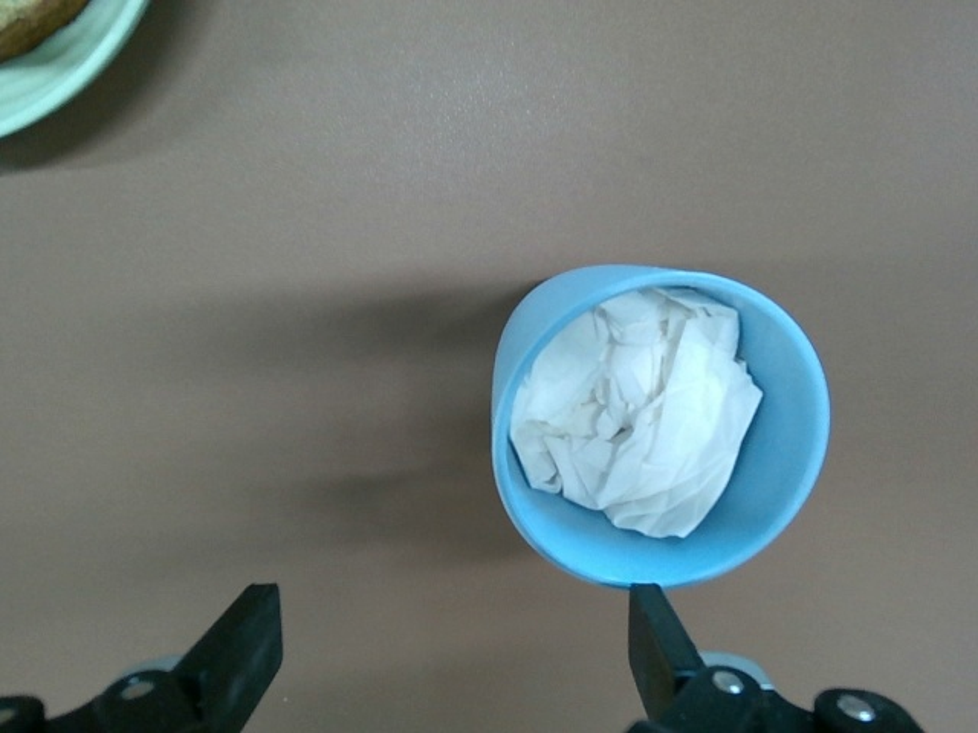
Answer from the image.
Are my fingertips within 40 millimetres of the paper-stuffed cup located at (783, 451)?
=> no
